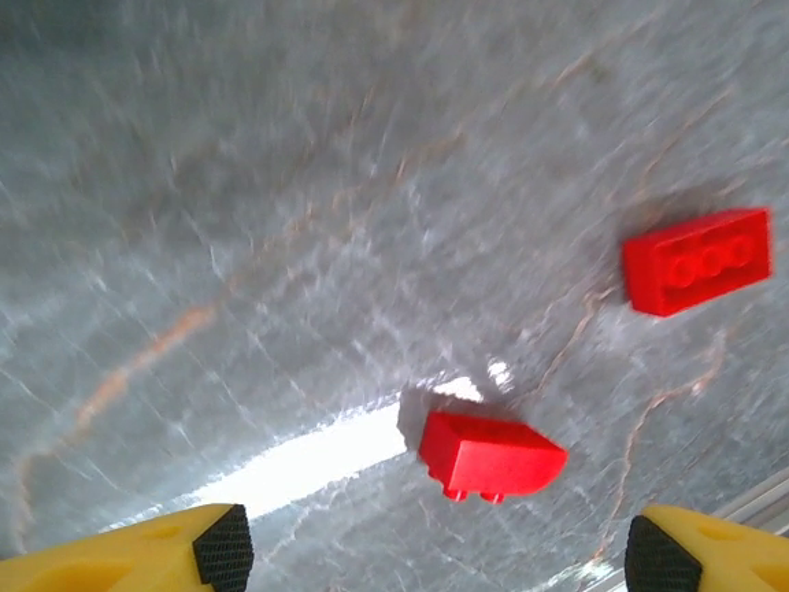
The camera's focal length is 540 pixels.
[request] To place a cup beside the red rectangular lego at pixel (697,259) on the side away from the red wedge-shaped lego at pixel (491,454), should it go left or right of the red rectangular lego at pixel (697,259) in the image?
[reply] Right.
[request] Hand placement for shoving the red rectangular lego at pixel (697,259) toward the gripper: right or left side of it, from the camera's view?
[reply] Right.
